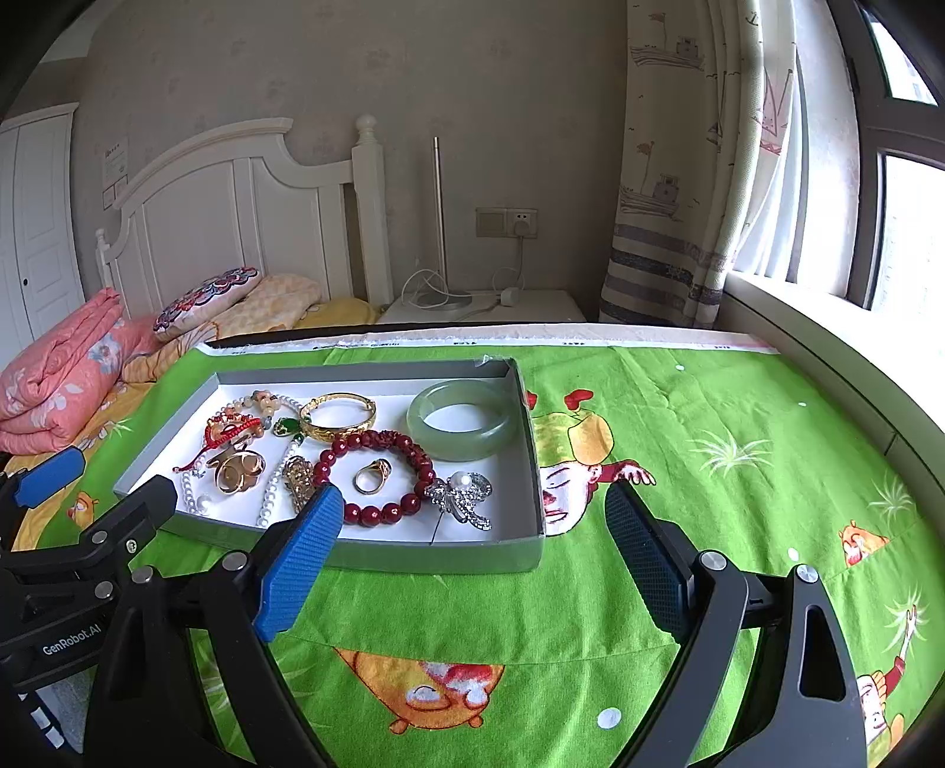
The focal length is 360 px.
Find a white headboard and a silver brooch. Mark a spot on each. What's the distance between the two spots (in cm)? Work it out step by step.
White headboard: pixel (228, 198), depth: about 88.1 cm
Silver brooch: pixel (458, 497), depth: about 18.4 cm
Offset across the image: about 107.5 cm
Depth offset = 88.1 - 18.4 = 69.7 cm
Distance = sqrt(offset across the image^2 + depth offset^2) = sqrt(107.5^2 + 69.7^2) = 128.1 cm
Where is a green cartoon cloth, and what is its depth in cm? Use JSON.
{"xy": [546, 665], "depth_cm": 12.1}
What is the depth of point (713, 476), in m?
0.207
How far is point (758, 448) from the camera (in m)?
0.221
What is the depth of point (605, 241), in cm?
97.0
